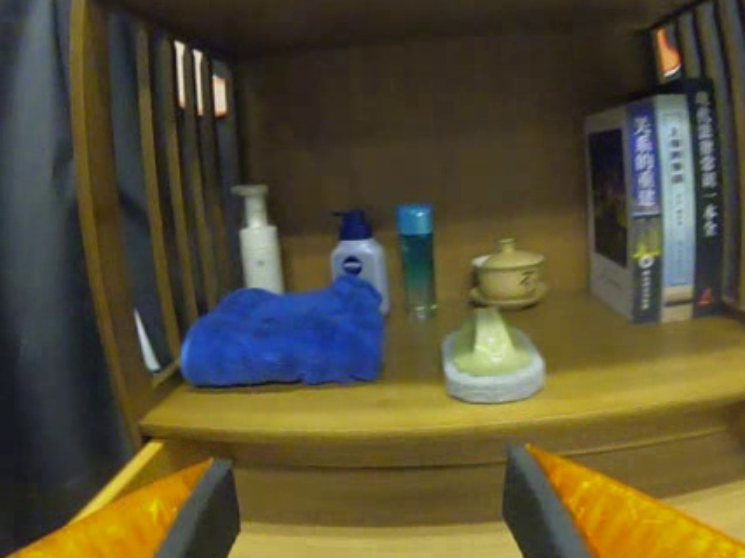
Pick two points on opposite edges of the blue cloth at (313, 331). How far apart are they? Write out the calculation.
True size ~ 15.9 cm
Edges: (186, 335), (383, 329)
Size in pixels = sqrt((383 - 186)**2 + (335 - 329)**2) = 197 px
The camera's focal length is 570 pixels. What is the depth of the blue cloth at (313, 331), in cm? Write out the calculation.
Depth = focal length * true size / size in pixels = 570 * 15.9 / 197 = 46.0 cm
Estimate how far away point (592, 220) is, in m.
0.654
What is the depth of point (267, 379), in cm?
44.1
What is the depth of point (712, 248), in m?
0.493
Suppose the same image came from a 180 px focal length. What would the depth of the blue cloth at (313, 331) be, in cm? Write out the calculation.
Depth = focal length * true size / size in pixels = 180 * 15.9 / 197 = 14.5 cm
